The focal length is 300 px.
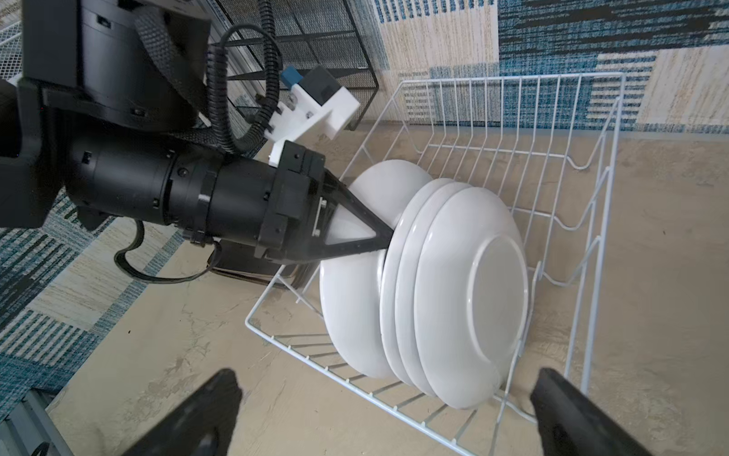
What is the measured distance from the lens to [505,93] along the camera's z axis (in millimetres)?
524

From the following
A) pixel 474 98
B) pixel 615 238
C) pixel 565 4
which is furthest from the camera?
pixel 474 98

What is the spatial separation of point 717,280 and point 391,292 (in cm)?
36.5

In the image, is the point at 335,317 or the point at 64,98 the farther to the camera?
the point at 335,317

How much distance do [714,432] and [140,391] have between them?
71.7 cm

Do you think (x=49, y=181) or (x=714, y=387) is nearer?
(x=49, y=181)

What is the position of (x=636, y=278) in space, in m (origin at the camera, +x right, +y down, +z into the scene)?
(0.319, 0.055, 0.335)

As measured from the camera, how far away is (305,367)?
0.430 m

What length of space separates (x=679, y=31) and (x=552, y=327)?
0.392m

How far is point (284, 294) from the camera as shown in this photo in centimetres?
52.0

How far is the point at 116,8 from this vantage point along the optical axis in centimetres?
13.8

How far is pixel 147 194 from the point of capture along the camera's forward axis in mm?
181

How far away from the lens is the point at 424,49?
0.544m

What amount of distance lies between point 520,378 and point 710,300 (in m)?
0.214

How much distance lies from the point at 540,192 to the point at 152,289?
2.448 ft

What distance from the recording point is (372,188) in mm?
273

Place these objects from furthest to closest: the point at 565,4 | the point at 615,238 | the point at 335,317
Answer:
1. the point at 565,4
2. the point at 615,238
3. the point at 335,317

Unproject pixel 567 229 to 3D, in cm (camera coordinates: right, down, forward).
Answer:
(27.7, 0.2, 39.6)

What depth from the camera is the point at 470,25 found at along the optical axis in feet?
1.553

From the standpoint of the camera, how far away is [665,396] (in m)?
0.275

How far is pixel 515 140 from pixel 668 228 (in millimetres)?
252

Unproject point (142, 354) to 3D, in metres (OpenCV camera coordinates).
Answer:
(-0.379, 0.203, 0.565)

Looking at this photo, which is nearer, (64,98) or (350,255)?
(64,98)
